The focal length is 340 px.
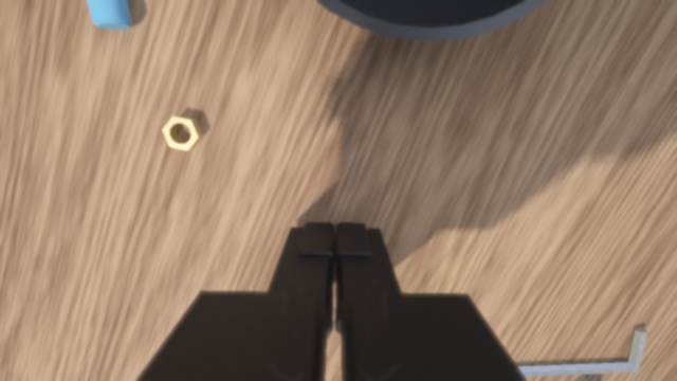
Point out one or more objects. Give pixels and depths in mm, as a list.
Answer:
- hex key (595, 366): 135 mm
- nut (174, 137): 109 mm

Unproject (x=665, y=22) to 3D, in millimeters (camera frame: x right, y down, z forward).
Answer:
(104, -53, 107)

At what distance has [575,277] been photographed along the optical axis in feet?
0.421

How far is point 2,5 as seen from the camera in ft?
0.331

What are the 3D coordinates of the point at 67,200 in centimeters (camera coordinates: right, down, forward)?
(-9.4, 0.3, 11.6)

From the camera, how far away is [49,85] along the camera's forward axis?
4.20 inches

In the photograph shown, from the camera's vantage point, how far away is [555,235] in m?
0.124

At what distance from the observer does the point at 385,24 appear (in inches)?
3.15

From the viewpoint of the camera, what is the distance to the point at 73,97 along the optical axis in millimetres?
108

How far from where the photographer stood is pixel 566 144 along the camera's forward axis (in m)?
0.116

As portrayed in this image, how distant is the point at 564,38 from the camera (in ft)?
0.352
